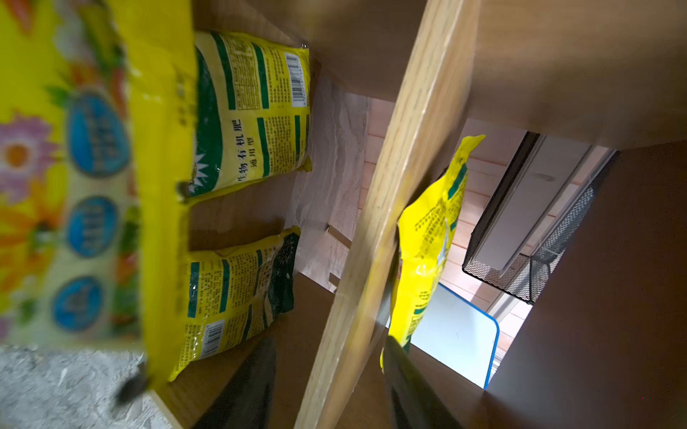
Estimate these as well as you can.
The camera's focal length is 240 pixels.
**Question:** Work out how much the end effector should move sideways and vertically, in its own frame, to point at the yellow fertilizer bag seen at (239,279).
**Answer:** It's 9 centimetres left and 6 centimetres down in the gripper's frame.

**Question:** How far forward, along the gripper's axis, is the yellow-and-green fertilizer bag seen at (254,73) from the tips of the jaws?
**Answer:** Around 12 centimetres to go.

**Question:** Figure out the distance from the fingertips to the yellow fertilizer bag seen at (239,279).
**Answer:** 15 centimetres, roughly.

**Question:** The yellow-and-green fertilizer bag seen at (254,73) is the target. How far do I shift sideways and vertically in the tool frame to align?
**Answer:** It's 5 centimetres left and 9 centimetres up.

